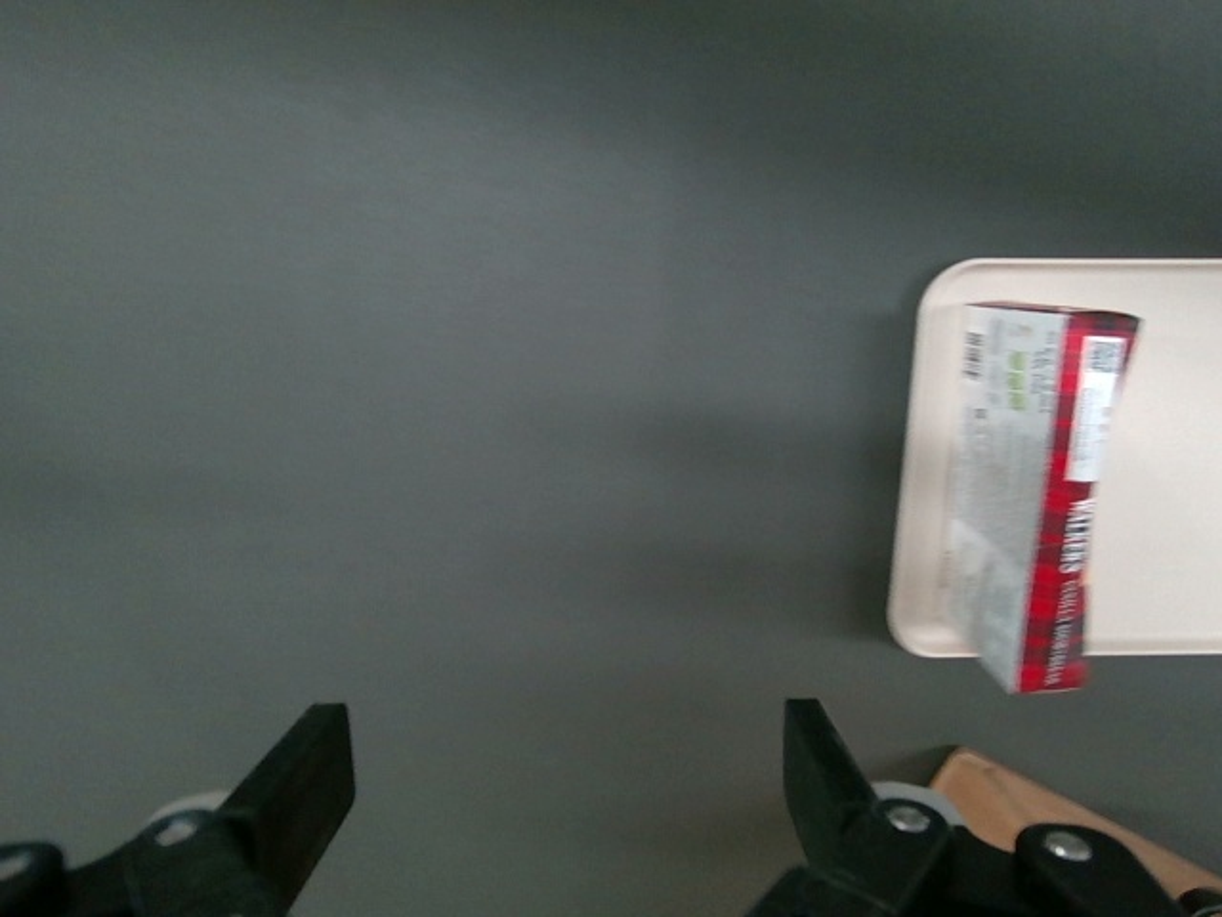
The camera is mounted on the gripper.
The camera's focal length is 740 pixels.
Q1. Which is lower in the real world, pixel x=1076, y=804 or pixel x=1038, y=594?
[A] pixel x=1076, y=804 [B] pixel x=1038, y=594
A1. A

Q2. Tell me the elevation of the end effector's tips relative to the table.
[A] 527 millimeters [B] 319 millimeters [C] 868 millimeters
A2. B

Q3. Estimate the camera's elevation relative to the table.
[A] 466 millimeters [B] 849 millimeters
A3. A

